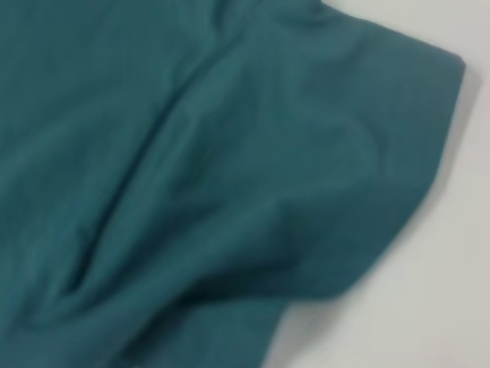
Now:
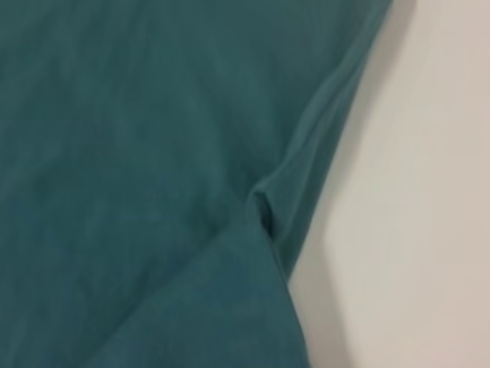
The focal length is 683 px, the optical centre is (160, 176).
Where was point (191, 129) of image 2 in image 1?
out of view
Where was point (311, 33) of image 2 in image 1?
out of view
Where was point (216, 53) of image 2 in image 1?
out of view
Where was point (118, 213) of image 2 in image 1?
out of view
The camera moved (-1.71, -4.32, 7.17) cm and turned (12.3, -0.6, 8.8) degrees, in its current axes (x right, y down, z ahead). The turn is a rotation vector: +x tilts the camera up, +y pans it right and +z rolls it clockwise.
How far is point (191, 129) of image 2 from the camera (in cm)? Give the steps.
Match in image 1: out of view, so can't triangulate
Estimated depth ≈ 27.2 cm
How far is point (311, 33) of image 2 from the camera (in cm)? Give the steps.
Match in image 1: out of view, so can't triangulate
Estimated depth ≈ 28.6 cm
